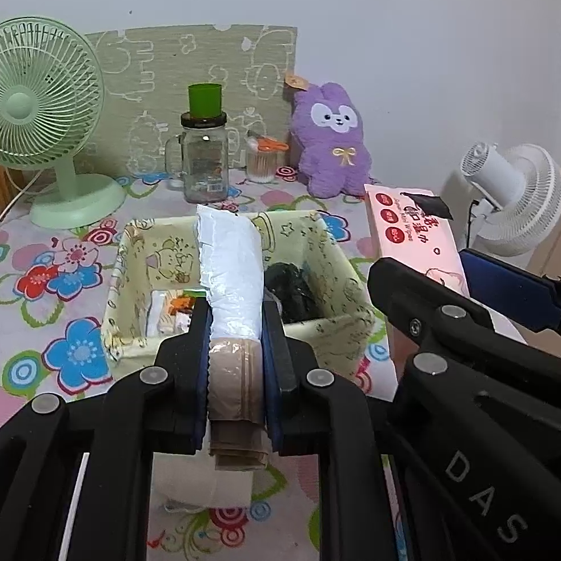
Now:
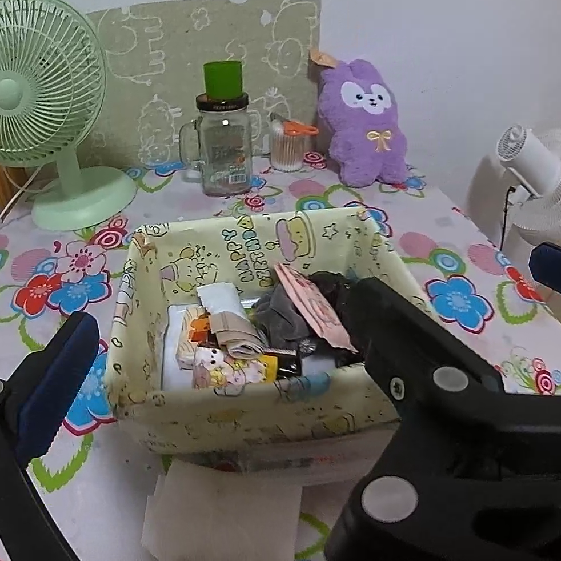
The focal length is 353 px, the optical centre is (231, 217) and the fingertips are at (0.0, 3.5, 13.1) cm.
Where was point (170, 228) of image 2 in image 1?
[156, 223]
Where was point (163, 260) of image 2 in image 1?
[148, 249]
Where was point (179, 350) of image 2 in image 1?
[160, 322]
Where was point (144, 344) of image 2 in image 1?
[132, 312]
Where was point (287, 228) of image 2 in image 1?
[251, 226]
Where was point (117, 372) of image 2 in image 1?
[111, 325]
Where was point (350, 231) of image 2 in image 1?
[304, 230]
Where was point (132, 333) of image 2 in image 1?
[123, 300]
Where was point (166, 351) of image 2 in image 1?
[149, 326]
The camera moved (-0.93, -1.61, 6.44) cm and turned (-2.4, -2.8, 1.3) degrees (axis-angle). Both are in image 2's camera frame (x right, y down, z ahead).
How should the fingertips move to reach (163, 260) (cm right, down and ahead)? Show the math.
Match in image 1: (148, 249)
Lens distortion: small
Without the rotation = (148, 249) rotated by (2.4, 2.8, -1.3) degrees = (167, 236)
Parallax in y = 236 - 260 = -24 px
Pixels from centre = 236 - 217 = 19 px
Depth = (focal length × move down - pixels from centre × move ahead) / parallax = (353 × (-1.61) - 19 × 6.44) / (-24) = (-568.33 - 122.36) / (-24) = -690.69 / (-24) = 28.8 cm
Right of the camera ≈ -5.7 cm
Down from the camera ≈ 3.5 cm
Offset = (right, down, depth) - fingertips = (-5.7, 3.5, 28.8) - (0.0, 3.5, 13.1) = (-5.7, 0.0, 15.7) cm
Is that point where the fingertips would close? no
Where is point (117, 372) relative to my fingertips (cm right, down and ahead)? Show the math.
Match in image 1: (111, 325)
Lens distortion: too large to triangulate
Depth by eye ≈ 16.7 cm
Right of the camera ≈ -6.0 cm
Down from the camera ≈ 8.2 cm
Offset = (right, down, depth) - fingertips = (-6.0, 8.2, 16.7) - (0.0, 3.5, 13.1) = (-6.0, 4.7, 3.6) cm
Is that point where the fingertips would close? no
